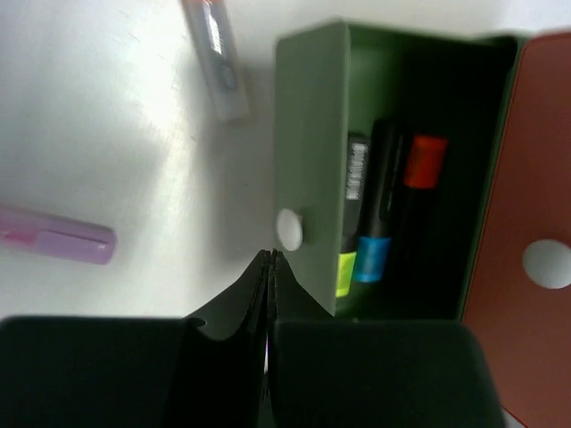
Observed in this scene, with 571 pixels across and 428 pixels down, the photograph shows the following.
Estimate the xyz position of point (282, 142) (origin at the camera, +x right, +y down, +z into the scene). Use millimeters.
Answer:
(-2, -40, 182)

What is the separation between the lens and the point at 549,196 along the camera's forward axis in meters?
0.148

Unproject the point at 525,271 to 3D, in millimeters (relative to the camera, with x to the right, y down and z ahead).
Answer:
(111, 24, 161)

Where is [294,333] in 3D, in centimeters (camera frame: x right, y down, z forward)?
(0.1, 1.1, 3.3)

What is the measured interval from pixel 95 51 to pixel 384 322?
0.772 feet

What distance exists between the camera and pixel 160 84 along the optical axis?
0.739 feet

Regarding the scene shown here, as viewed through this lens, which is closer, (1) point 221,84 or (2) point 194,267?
(1) point 221,84

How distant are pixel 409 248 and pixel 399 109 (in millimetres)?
96

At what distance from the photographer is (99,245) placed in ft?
0.746

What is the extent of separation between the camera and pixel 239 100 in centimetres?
24.4

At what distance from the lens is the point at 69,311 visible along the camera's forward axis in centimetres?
24.6

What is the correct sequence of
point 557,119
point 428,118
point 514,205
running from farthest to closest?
point 428,118
point 514,205
point 557,119

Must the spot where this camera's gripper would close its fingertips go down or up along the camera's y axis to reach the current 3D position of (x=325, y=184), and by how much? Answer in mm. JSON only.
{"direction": "up", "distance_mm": 32}

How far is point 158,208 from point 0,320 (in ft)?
0.407

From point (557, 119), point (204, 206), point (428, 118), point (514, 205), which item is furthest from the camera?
point (204, 206)

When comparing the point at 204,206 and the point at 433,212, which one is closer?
the point at 433,212

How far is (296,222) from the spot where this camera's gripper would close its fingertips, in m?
0.030

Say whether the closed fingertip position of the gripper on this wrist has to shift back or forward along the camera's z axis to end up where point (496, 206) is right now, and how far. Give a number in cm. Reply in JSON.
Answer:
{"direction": "forward", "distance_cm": 2.0}

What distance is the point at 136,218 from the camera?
24.7 centimetres

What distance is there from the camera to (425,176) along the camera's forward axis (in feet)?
0.739

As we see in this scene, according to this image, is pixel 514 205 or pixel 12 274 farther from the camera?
pixel 12 274

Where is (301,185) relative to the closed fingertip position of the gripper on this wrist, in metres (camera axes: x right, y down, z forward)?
(0.014, -0.033, 0.021)

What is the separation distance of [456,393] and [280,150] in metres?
0.165

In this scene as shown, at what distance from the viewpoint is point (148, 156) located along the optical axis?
0.237m

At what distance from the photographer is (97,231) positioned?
23.2cm

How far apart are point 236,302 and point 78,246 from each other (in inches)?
6.98

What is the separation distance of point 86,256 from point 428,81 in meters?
0.242
